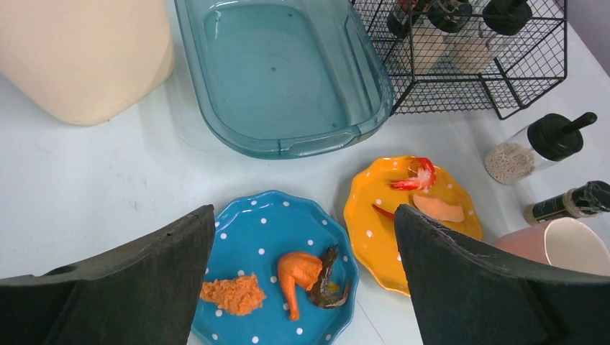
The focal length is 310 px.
If the robot grabbed at the view's centre and missed the small jar at [547, 141], which way should the next attempt move, left or right?
right
Would nudging the camera leftward bring the small jar at [547, 141] closer to the middle of the view?
no
Suppose a toy car drives from the black-lidded jar at [583, 203] straight to the photo's left side. Does it have to cross the middle of the photo?
yes
